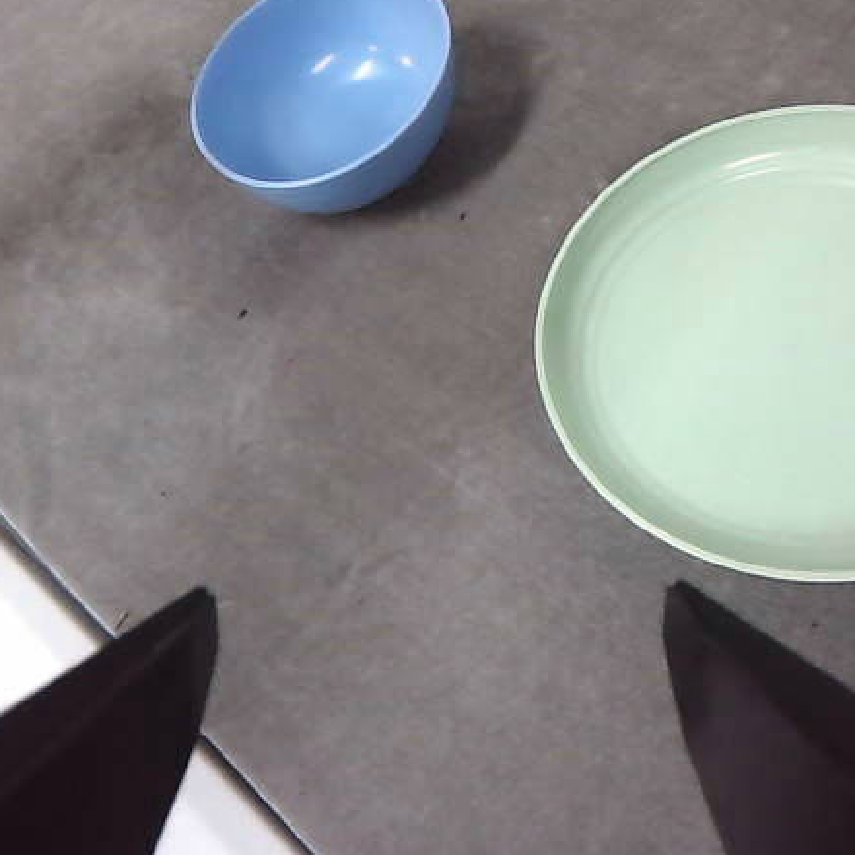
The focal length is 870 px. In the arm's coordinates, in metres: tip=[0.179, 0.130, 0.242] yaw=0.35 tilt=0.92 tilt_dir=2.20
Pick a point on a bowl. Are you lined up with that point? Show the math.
Bowl: at (323, 86)
Spot straight below the gripper: (646, 778)
Error right in the picture ~ -0.133 m
Error up in the picture ~ 0.349 m
Picture right, in the arm's axes = (cos(yaw), sin(yaw)) = (cos(0.35), sin(0.35)) = (0.939, 0.343)
Picture up, in the arm's axes = (-sin(yaw), cos(yaw)) = (-0.343, 0.939)
Move = error right * picture right + error up * picture up = -0.133 * (0.939, 0.343) + 0.349 * (-0.343, 0.939) = (-0.245, 0.282) m
Goal = tip + move = (0.179, 0.130) + (-0.245, 0.282) = (-0.066, 0.412) m
Length of the move = sqrt((-0.245)**2 + 0.282**2) = 0.374 m
Lined up (within 0.02 m)? 0.374 >= 0.02, so no
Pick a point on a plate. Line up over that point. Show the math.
Plate: at (803, 339)
Spot straight below the gripper: (646, 778)
Error right in the picture ~ 0.080 m
Error up in the picture ~ 0.158 m
Picture right, in the arm's axes = (cos(yaw), sin(yaw)) = (cos(0.35), sin(0.35)) = (0.939, 0.343)
Picture up, in the arm's axes = (-sin(yaw), cos(yaw)) = (-0.343, 0.939)
Move = error right * picture right + error up * picture up = 0.080 * (0.939, 0.343) + 0.158 * (-0.343, 0.939) = (0.021, 0.176) m
Goal = tip + move = (0.179, 0.130) + (0.021, 0.176) = (0.200, 0.306) m
Length of the move = sqrt(0.021**2 + 0.176**2) = 0.177 m
Lined up before the move (within 0.02 m)? 0.177 >= 0.02, so no
